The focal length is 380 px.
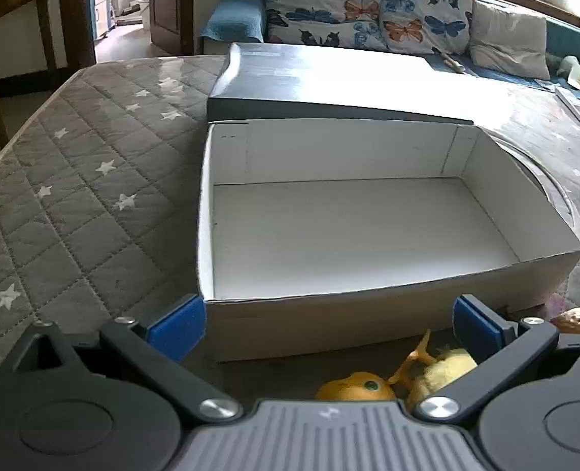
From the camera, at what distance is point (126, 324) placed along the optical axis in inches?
3.76

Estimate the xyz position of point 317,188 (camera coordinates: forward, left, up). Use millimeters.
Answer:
(360, -27, 46)

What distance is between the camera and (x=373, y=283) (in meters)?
0.28

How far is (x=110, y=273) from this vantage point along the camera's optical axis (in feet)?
0.91

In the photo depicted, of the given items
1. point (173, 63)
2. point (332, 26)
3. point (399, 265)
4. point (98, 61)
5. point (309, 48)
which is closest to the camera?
point (399, 265)

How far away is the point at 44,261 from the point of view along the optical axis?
279 mm

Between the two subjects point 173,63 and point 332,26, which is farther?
point 332,26

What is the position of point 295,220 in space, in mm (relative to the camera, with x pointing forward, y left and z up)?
(328, -5, 13)

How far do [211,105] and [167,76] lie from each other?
0.27 meters

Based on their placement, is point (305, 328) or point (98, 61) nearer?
point (305, 328)

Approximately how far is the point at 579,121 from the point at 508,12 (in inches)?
66.04

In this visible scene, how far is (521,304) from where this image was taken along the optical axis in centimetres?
25.6

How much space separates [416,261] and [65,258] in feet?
0.98

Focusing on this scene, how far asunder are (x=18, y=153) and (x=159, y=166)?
21.8 cm

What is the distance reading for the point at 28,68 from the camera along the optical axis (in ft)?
6.02

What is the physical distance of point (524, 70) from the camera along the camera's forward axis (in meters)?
1.70

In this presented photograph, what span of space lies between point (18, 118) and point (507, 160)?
94.52 inches

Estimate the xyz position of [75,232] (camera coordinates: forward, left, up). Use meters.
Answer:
(0.306, 0.197, 0.000)

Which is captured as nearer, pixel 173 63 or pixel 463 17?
pixel 173 63

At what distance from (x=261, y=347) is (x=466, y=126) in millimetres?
292

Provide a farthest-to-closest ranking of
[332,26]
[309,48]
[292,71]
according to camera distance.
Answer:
[332,26] > [309,48] > [292,71]

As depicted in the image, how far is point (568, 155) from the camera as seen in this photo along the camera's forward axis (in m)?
0.46

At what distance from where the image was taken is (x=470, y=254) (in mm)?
307
